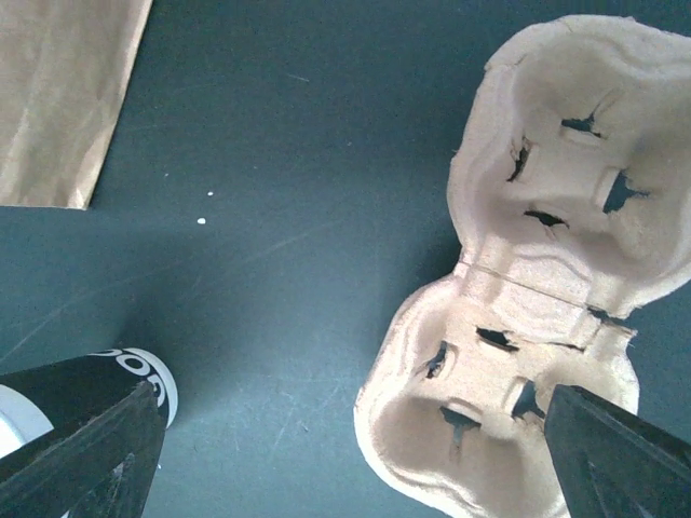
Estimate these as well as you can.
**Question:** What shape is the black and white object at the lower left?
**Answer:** Roughly cylindrical, with a round end

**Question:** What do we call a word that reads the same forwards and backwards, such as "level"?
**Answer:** A word that reads the same in both directions is called a palindrome.

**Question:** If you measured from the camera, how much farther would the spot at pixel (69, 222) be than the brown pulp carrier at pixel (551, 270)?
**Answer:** approx. 0.105 m

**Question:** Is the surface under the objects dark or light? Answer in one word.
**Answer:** Dark

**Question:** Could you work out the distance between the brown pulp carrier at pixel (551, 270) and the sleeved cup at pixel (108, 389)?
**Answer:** approx. 0.217 m

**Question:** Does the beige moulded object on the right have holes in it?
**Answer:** Yes, there are several holes in it.

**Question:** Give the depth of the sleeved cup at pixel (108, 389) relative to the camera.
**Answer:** approx. 0.214 m

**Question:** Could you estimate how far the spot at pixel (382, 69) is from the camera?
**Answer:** approx. 0.226 m

